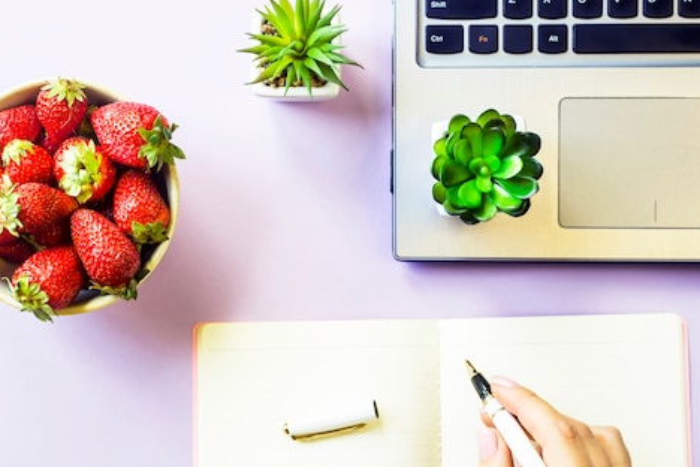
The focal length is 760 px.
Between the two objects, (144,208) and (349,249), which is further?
(349,249)

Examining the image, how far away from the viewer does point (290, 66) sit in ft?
1.80

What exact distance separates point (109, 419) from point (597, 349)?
40 centimetres

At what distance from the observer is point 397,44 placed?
551 millimetres

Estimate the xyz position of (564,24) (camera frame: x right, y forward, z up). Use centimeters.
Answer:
(15, 54, 15)

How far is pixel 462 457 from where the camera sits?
1.95ft

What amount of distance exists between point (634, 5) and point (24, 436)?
22.8 inches

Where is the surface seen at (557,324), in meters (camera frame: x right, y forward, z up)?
(0.17, 0.60, -0.07)

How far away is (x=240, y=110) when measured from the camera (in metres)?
0.62

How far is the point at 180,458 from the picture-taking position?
0.61m

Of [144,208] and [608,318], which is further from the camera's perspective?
[608,318]

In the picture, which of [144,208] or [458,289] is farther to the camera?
[458,289]

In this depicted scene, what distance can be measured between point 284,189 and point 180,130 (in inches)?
3.8

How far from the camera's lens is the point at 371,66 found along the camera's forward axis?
61 centimetres

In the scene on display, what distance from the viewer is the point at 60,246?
52cm

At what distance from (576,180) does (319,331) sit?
0.23 metres

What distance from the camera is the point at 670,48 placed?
547mm

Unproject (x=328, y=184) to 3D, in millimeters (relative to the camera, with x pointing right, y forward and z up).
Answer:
(-17, 615, 39)

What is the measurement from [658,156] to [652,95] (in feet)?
0.15

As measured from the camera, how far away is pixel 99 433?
617 mm

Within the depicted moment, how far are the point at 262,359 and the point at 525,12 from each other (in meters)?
0.33
